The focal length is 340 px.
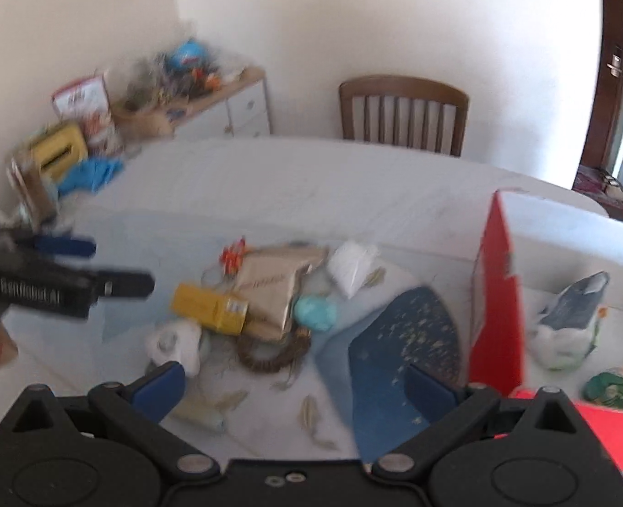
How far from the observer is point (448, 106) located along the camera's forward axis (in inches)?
41.34

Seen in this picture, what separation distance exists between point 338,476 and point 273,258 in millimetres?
287

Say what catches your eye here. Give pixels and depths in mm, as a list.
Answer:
- blue mat [400, 344]: 294 mm
- red box [493, 294]: 242 mm

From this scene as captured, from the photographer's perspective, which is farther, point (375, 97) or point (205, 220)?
point (375, 97)

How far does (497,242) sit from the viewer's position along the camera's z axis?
0.259 m

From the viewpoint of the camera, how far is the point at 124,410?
0.216 ft

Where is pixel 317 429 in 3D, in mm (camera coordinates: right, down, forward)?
(6, 135, 238)

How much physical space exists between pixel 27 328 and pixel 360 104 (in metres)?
1.182

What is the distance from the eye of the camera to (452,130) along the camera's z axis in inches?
42.77

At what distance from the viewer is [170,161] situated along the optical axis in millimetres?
675

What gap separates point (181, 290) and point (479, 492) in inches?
12.28

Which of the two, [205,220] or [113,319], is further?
[205,220]

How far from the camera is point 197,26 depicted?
115.8 cm

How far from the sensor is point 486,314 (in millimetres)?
253

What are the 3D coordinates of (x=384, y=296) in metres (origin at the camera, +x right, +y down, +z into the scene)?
(0.074, 0.043, 0.341)

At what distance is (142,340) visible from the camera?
0.313m

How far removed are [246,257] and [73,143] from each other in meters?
0.679

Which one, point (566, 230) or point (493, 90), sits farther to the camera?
point (493, 90)
